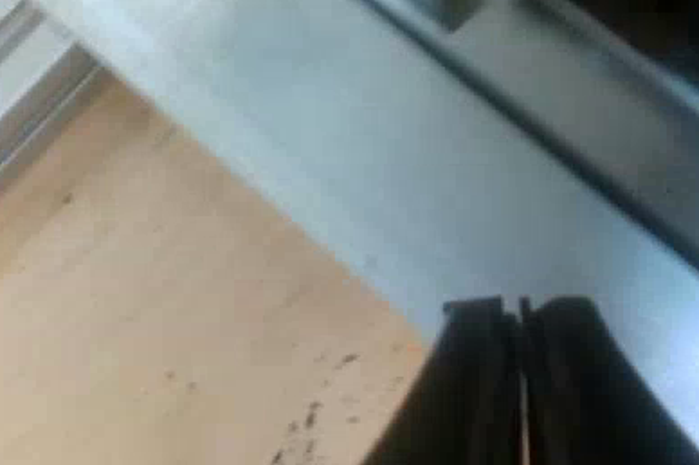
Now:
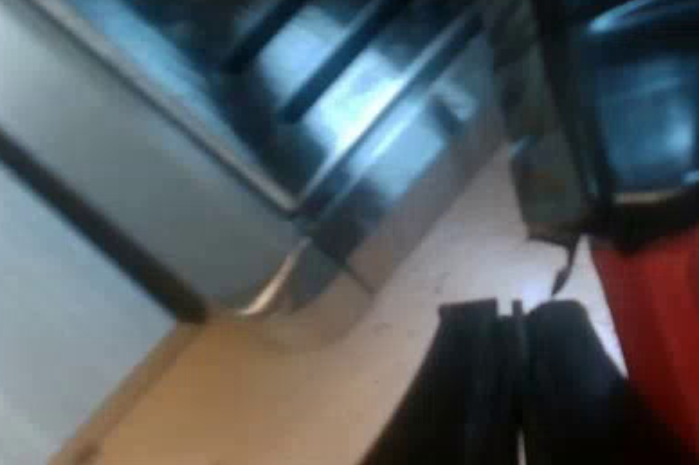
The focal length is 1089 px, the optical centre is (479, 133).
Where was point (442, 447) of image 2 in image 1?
on the gripper
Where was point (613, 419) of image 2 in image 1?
on the gripper
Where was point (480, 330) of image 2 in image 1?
on the gripper
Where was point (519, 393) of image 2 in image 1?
on the gripper
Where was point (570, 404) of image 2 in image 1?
on the gripper
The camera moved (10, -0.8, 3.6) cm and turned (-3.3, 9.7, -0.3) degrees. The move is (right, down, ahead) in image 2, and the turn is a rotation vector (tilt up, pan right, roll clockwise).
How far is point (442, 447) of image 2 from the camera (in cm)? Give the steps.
In image 1: it moves with the camera, so can't triangulate
Depth by eye ≈ 8.6 cm
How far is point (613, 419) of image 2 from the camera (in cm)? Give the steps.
In image 1: it moves with the camera, so can't triangulate
Depth by eye ≈ 8.9 cm
